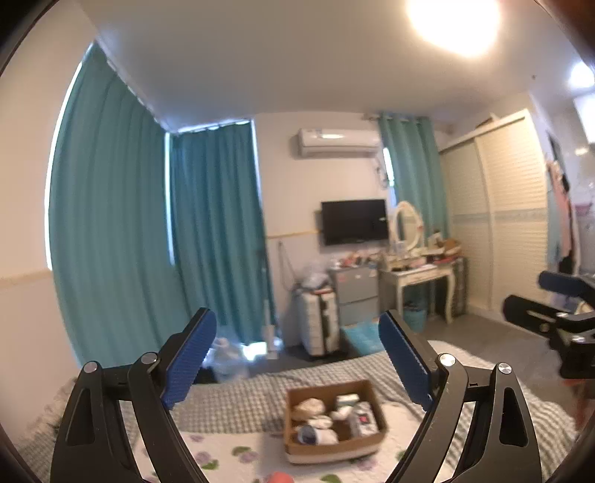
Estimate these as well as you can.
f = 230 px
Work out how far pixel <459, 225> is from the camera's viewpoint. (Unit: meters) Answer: 2.254 m
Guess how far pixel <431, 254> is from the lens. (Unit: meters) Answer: 2.112 m
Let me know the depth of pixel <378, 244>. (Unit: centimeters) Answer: 234.1 cm
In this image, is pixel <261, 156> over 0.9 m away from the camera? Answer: yes
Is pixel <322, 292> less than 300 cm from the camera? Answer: yes
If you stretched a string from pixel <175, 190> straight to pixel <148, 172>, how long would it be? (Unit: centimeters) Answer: 47.9 cm
